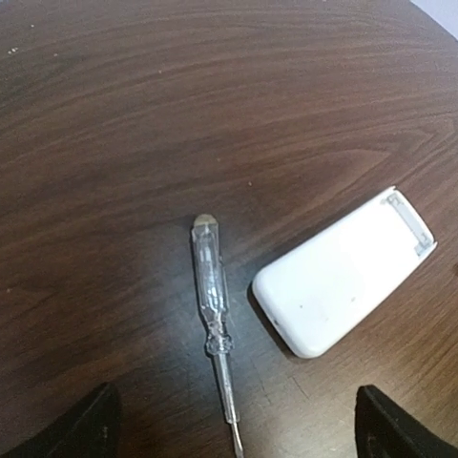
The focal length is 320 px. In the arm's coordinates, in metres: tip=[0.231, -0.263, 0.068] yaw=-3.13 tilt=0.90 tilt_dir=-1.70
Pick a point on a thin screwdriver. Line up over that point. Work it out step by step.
Thin screwdriver: at (205, 238)
Spot straight below the gripper: (215, 397)
Error right in the image ≈ -0.009 m
Error up in the image ≈ 0.083 m
Image right, in the arm's axes = (cos(yaw), sin(yaw)) = (cos(-3.13), sin(-3.13)) = (-1.000, -0.012)
Image up, in the arm's axes = (-sin(yaw), cos(yaw)) = (0.012, -1.000)
Move = error right × image right + error up × image up = -0.009 × (-1.000, -0.012) + 0.083 × (0.012, -1.000) = (0.010, -0.083) m
Goal = tip + move = (0.231, -0.263) + (0.010, -0.083) = (0.241, -0.346) m
Distance to move = √(0.010² + (-0.083)²) = 0.084 m
Already lined up (within 0.02 m)? 0.084 ≥ 0.02, so no
